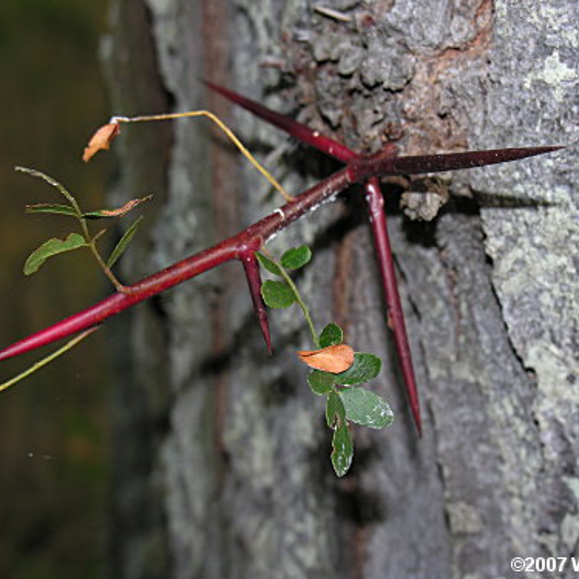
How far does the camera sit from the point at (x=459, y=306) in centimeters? 29.6cm
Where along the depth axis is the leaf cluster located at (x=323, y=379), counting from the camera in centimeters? 24.7cm
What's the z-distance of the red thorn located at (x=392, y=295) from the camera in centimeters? 25.1cm
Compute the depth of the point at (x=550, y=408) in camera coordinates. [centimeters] 28.0cm
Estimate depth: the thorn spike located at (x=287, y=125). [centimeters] 26.7cm
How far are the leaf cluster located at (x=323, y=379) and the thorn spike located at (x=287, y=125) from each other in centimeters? 6.3cm
